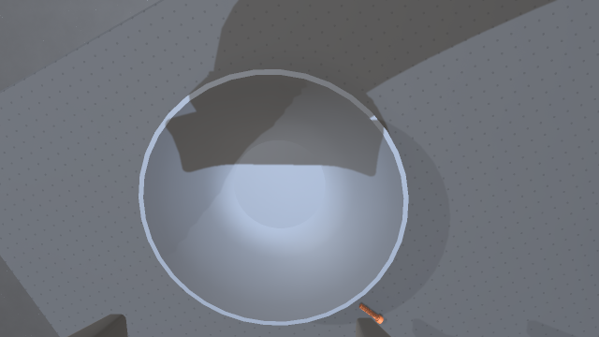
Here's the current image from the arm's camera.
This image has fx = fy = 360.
> Given the bolt at pixel [372, 314] and point [195, 128], return the one farther from the camera.
The bolt at pixel [372, 314]
> quick q: the bowl at pixel [273, 197] under 6.3 in from the cam?
No
> What depth does the camera see point [312, 304] at?
9.9 in
